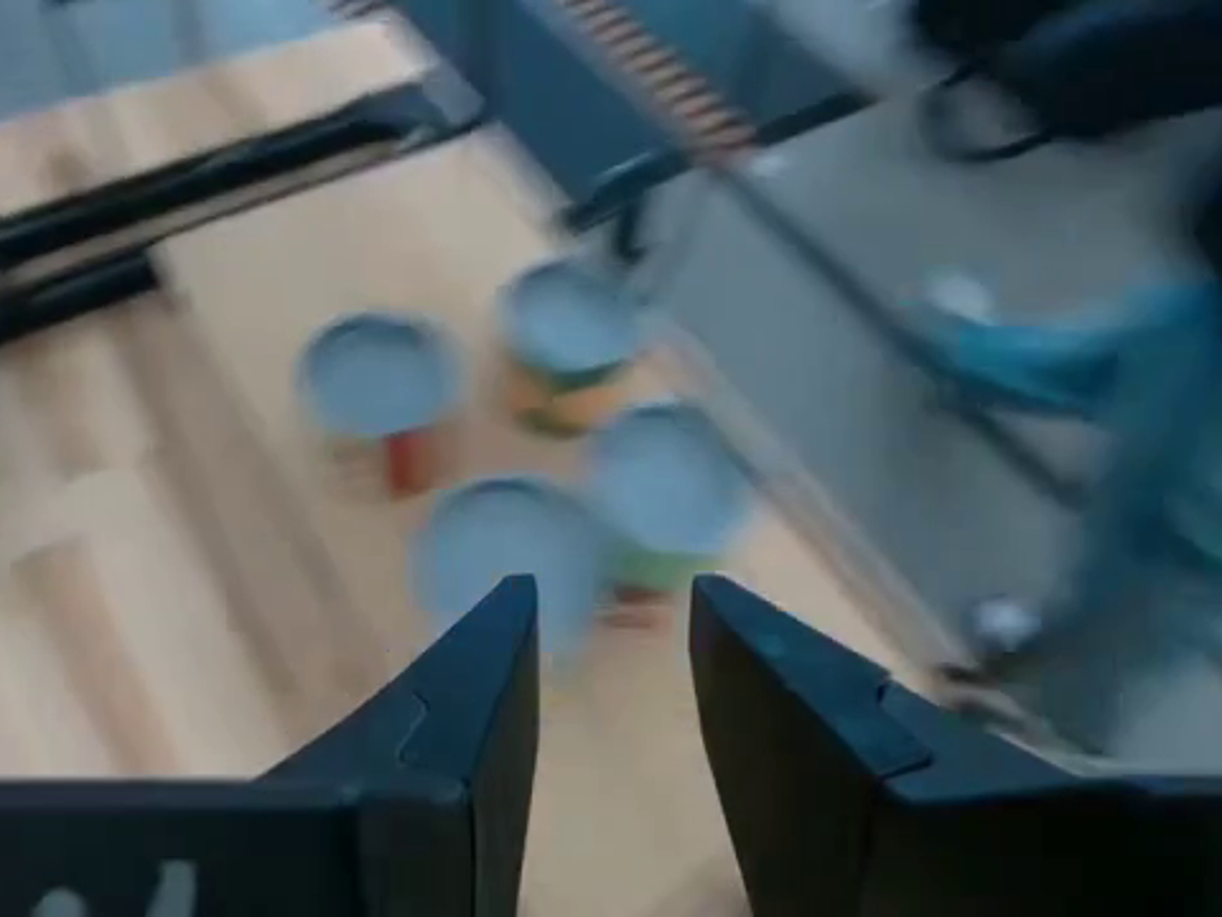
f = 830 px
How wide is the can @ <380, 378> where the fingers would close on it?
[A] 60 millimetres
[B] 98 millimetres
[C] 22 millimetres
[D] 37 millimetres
[A] 60 millimetres
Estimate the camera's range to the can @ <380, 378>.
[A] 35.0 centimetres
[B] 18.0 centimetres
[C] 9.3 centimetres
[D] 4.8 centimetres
[A] 35.0 centimetres
